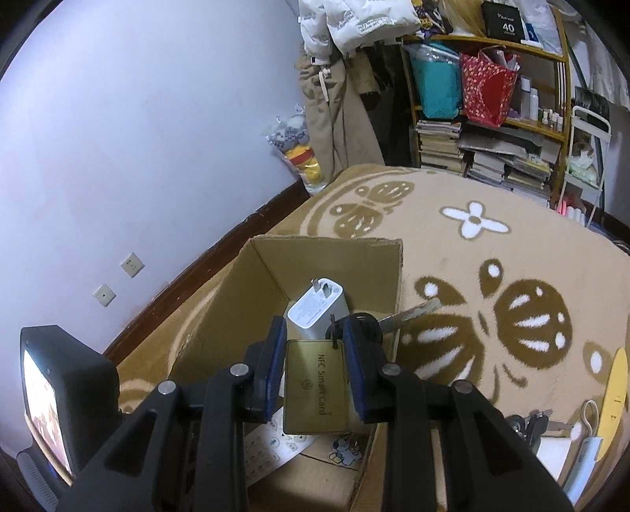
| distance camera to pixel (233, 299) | 0.208 metres |
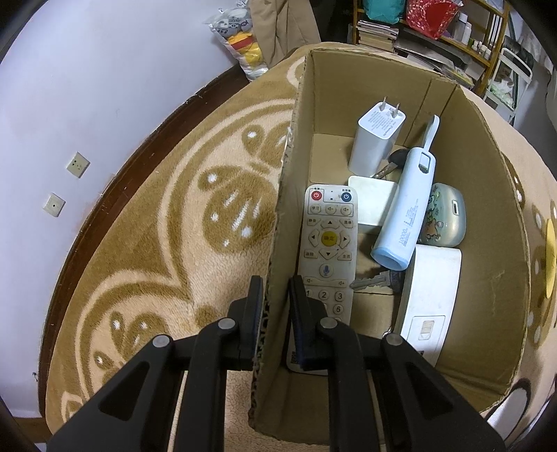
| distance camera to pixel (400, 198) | 0.141 metres |
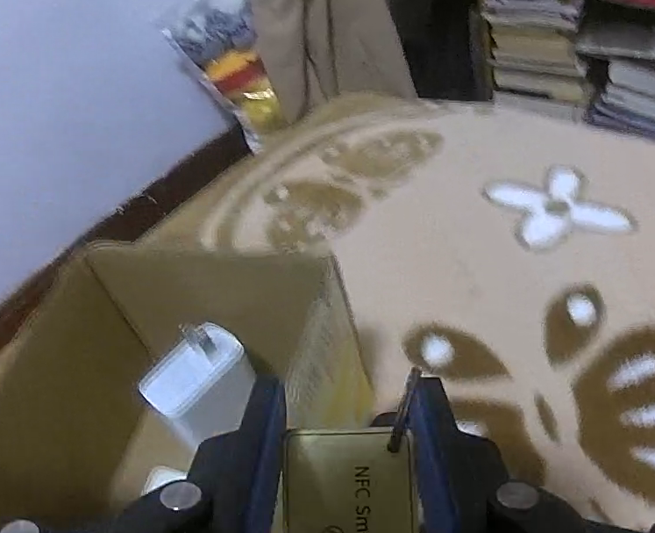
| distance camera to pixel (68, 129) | 1.045 metres |
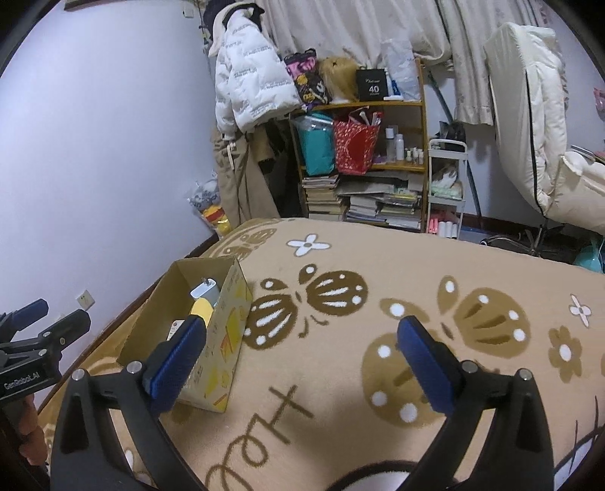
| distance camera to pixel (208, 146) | 1.322 metres |
